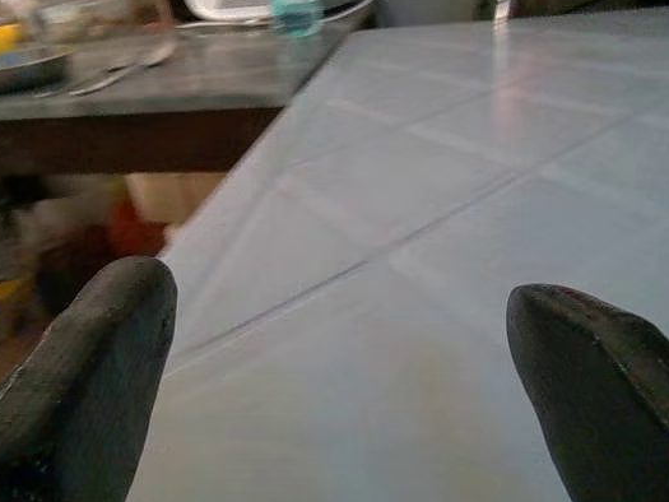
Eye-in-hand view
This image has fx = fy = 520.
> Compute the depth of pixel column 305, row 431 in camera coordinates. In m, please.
Approx. 0.139 metres.
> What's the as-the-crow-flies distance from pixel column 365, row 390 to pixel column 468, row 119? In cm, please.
Approx. 26.1 centimetres.
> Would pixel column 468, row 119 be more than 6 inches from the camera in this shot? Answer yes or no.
Yes.
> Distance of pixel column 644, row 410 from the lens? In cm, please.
Approx. 6.6 centimetres.
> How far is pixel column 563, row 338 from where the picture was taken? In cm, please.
Approx. 8.5 centimetres.
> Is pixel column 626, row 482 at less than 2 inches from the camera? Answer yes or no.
No.
